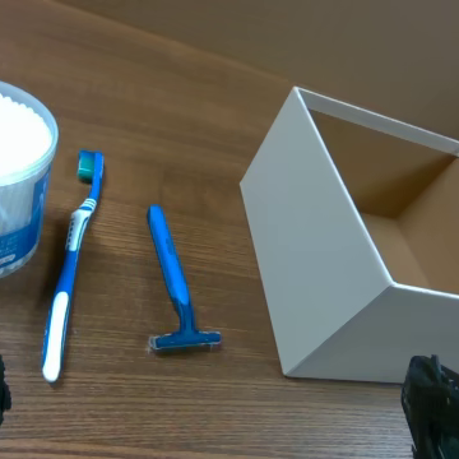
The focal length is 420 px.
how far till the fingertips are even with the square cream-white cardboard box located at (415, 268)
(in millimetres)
267 millimetres
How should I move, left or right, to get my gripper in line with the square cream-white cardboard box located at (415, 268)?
right
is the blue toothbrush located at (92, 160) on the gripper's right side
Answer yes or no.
no
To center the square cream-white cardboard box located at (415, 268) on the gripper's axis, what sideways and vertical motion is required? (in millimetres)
right by 195 millimetres and down by 133 millimetres
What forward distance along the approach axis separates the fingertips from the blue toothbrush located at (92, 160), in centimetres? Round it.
24 centimetres
